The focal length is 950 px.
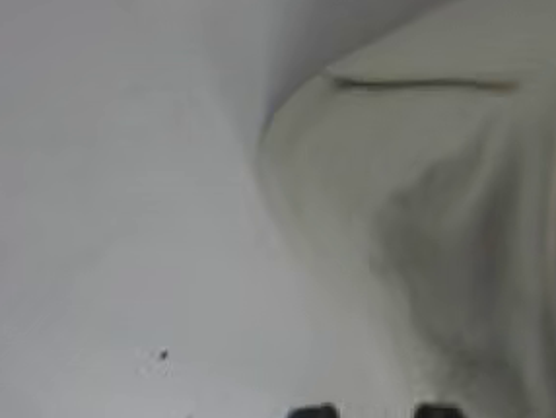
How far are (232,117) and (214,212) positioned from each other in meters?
0.024

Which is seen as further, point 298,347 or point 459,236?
point 298,347

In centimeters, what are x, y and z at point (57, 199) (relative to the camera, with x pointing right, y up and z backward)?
(-5.2, 0.2, -23.2)

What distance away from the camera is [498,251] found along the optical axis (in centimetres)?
13.1

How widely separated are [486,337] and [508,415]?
1.2cm

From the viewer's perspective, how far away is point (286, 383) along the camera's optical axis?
9.94 inches

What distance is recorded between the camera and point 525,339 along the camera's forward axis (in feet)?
0.420

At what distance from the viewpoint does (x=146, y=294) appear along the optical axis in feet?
0.787

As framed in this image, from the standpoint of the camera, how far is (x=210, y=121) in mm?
240

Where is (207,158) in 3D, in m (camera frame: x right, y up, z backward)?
(-0.018, 0.013, -0.241)

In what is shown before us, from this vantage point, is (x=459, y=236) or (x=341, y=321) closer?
(x=459, y=236)

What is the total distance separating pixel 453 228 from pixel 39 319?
4.92 inches

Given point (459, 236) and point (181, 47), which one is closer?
point (459, 236)

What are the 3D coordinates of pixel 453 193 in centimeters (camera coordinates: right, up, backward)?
(2.7, 0.2, -14.3)

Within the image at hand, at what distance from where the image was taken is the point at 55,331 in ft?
0.769

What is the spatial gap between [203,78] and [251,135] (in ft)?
0.061

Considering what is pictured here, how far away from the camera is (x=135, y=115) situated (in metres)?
0.235

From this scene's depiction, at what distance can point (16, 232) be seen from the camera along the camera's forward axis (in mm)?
230

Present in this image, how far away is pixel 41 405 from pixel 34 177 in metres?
0.055

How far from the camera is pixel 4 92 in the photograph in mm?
226
